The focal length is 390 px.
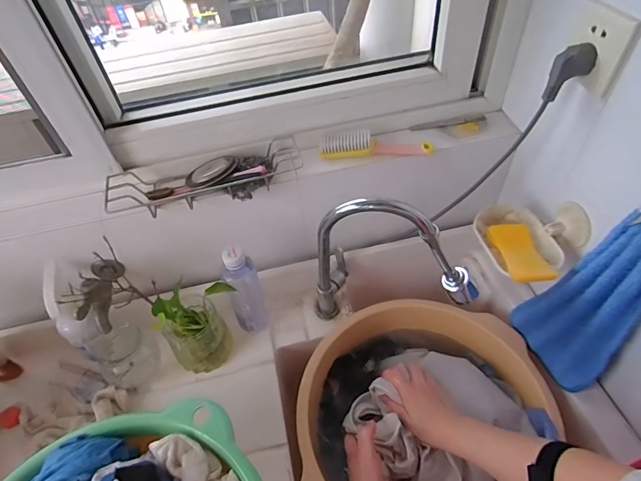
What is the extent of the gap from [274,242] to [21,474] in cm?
47.9

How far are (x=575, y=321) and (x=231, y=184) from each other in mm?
534

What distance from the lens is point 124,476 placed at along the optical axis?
38.6 cm

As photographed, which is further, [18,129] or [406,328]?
[18,129]

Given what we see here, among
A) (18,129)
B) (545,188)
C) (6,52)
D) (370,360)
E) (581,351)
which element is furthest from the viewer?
(18,129)

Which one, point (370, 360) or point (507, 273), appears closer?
point (507, 273)

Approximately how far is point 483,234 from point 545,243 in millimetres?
87

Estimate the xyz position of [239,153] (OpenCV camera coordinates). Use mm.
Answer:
(-137, -149, 666)

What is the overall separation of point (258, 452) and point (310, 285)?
0.297 metres

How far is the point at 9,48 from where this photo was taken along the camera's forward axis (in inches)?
18.03

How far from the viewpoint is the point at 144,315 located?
68.1 centimetres

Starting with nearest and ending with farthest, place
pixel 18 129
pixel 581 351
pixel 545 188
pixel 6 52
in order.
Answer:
pixel 6 52, pixel 581 351, pixel 545 188, pixel 18 129

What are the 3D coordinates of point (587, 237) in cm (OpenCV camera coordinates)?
(38.8, -0.5, 56.8)

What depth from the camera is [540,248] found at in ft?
1.943

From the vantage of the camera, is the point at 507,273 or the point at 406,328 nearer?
the point at 507,273

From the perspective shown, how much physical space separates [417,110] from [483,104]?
0.408ft

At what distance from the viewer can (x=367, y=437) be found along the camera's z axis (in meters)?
0.522

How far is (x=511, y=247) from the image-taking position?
57.4 cm

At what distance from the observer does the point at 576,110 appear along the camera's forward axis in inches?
21.17

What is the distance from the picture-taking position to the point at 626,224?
0.466m

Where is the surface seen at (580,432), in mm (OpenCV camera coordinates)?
(389, 287, 586)

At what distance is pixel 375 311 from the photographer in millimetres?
737

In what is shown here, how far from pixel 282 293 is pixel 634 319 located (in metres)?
0.539
